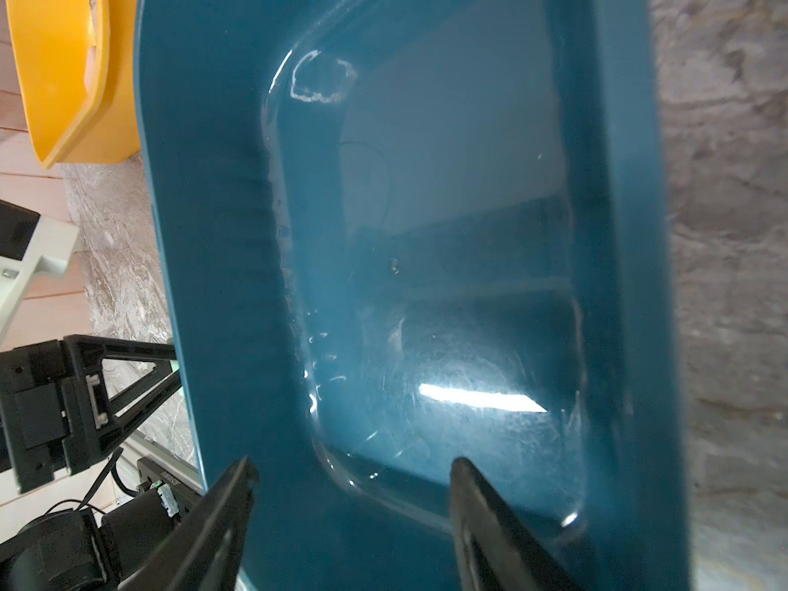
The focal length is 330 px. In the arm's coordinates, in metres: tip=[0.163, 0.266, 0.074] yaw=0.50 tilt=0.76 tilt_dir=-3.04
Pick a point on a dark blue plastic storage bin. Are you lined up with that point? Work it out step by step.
Dark blue plastic storage bin: at (406, 171)
Spot straight below the gripper: (452, 397)
Gap right in the picture: about -0.026 m
Gap up in the picture: about 0.088 m
Picture right, in the arm's axes = (cos(yaw), sin(yaw)) = (cos(0.50), sin(0.50)) = (0.878, 0.479)
Picture up, in the arm's axes = (-sin(yaw), cos(yaw)) = (-0.479, 0.878)
Move = gap right * picture right + gap up * picture up = -0.026 * (0.878, 0.479) + 0.088 * (-0.479, 0.878) = (-0.065, 0.065) m
Goal = tip + move = (0.163, 0.266) + (-0.065, 0.065) = (0.098, 0.331) m
Length of the move = sqrt((-0.065)^2 + 0.065^2) = 0.092 m
Lined up (within 0.02 m)? 0.092 >= 0.02, so no
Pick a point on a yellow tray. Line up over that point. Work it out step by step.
Yellow tray: at (81, 121)
Spot straight below the gripper: (452, 397)
Gap right in the picture: about -0.217 m
Gap up in the picture: about 0.123 m
Picture right, in the arm's axes = (cos(yaw), sin(yaw)) = (cos(0.50), sin(0.50)) = (0.878, 0.479)
Picture up, in the arm's axes = (-sin(yaw), cos(yaw)) = (-0.479, 0.878)
Move = gap right * picture right + gap up * picture up = -0.217 * (0.878, 0.479) + 0.123 * (-0.479, 0.878) = (-0.249, 0.004) m
Goal = tip + move = (0.163, 0.266) + (-0.249, 0.004) = (-0.086, 0.270) m
Length of the move = sqrt((-0.249)^2 + 0.004^2) = 0.249 m
Lined up before the move (within 0.02 m)? 0.249 >= 0.02, so no
